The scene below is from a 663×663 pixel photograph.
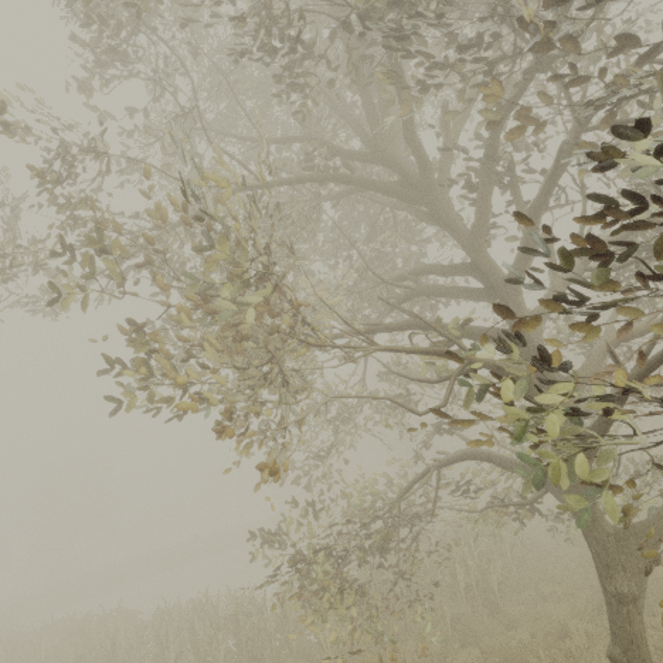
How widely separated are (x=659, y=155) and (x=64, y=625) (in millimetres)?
24947

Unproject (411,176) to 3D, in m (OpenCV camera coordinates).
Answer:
(1.39, -2.76, 7.99)

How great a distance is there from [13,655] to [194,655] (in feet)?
31.1

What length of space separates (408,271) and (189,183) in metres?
6.16

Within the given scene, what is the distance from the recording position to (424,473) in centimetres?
863

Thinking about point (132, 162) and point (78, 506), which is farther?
point (78, 506)

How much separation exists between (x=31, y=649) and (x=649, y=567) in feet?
69.4

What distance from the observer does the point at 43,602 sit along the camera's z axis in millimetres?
34669

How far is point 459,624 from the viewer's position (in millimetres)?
11950

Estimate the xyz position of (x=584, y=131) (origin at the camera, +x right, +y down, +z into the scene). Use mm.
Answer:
(3284, -2642, 6038)

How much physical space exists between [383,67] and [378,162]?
97.1 inches

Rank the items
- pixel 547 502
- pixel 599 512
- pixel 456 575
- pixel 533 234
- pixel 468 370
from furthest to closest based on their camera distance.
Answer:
pixel 547 502 > pixel 456 575 > pixel 599 512 > pixel 468 370 > pixel 533 234

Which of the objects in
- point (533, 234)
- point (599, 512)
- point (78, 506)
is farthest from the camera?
point (78, 506)

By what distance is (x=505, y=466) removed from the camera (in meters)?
7.54

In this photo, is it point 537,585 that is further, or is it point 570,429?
point 537,585

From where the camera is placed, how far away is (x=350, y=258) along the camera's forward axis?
10.4 meters

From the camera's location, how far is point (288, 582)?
825cm

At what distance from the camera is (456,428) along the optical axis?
32.4 feet

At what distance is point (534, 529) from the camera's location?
18.0m

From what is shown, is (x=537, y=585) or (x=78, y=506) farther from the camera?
(x=78, y=506)

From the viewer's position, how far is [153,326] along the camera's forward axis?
916cm
